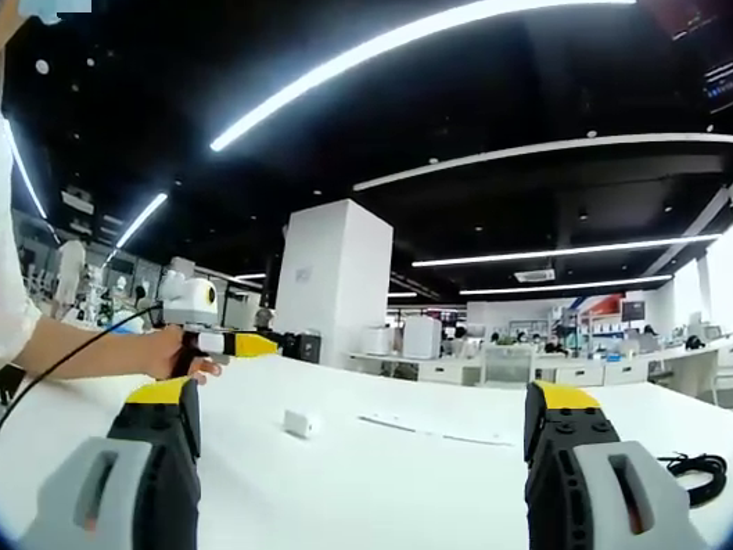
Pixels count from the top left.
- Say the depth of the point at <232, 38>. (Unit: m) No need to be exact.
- 1.56 m
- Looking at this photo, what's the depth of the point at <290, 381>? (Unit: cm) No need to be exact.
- 82 cm
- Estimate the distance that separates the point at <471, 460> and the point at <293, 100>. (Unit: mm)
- 2438 mm
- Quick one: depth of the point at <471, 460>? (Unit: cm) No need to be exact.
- 31 cm
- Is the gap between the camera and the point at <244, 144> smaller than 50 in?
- nope
